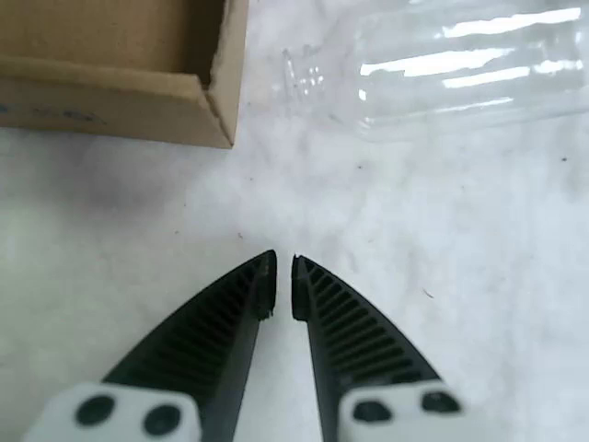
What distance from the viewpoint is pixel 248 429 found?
0.563 ft

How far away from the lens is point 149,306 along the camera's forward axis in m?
0.170

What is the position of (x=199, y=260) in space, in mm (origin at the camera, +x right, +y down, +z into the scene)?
(-43, 16, 173)

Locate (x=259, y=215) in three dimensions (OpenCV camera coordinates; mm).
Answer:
(-18, -2, 175)

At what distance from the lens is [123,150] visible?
0.172 meters

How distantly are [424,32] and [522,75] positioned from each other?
4.6cm

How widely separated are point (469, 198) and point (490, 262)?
0.095ft

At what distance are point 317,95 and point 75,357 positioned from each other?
0.146 meters

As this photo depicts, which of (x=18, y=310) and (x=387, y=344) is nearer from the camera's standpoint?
(x=387, y=344)

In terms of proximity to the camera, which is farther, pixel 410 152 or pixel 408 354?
pixel 410 152

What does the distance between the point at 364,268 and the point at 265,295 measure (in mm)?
63

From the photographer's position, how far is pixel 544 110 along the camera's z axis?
0.178m

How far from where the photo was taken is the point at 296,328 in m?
0.174

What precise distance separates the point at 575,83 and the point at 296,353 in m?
0.164

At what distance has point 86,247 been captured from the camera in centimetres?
17.0

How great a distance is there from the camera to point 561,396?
17.6 cm

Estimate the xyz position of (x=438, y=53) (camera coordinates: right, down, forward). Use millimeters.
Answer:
(56, -69, 171)

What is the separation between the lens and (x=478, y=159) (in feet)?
0.589

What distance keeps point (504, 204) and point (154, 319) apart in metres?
0.155

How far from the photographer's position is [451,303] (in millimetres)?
176
